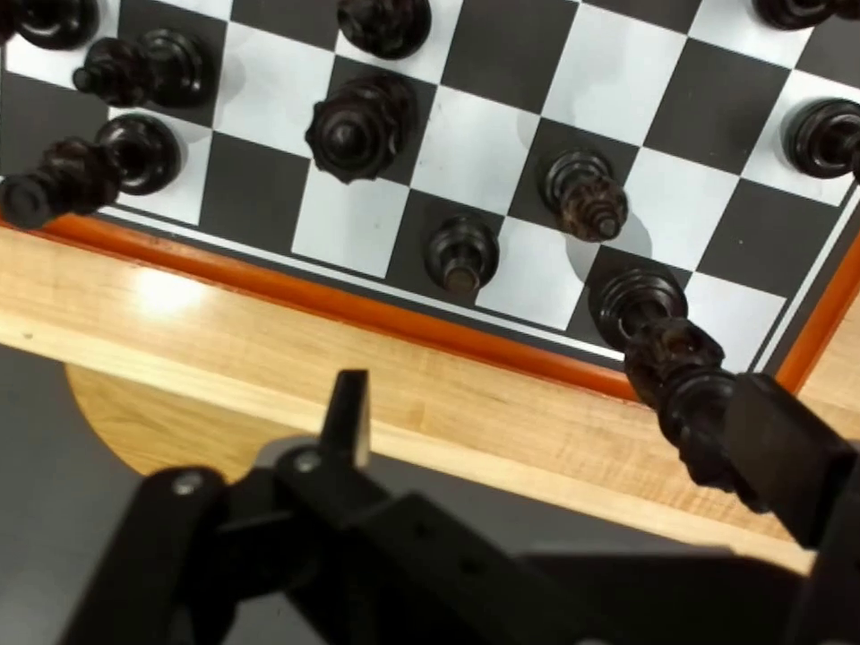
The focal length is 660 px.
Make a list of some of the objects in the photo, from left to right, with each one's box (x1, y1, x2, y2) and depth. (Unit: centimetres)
1. black chess piece: [73, 29, 216, 108]; 22.8 cm
2. black chess piece: [305, 74, 417, 184]; 18.3 cm
3. black chess piece: [423, 214, 499, 296]; 24.5 cm
4. black chess piece: [539, 149, 628, 243]; 20.6 cm

